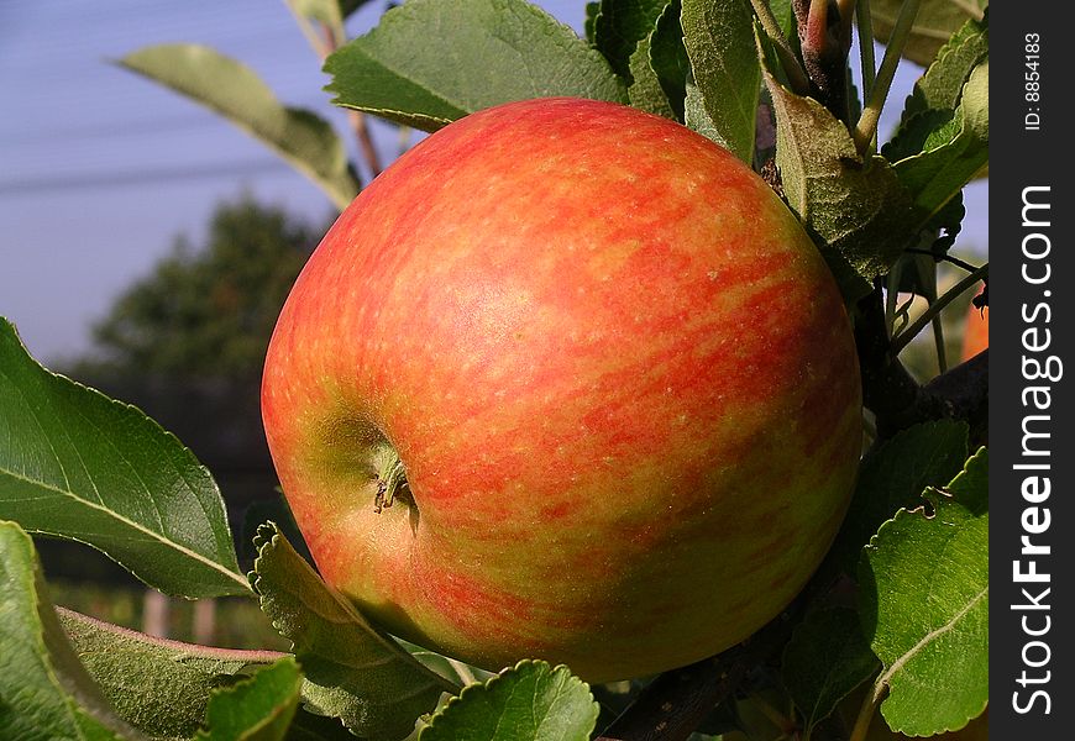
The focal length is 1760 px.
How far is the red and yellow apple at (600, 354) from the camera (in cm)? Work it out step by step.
Endpoints: (261, 388), (860, 388)
Actual span ~ 7.3 cm
Span in the image = 860 - 261 = 599 px
Depth = focal length * actual span / span in the image = 1760 * 7.3 / 599 = 21.4 cm
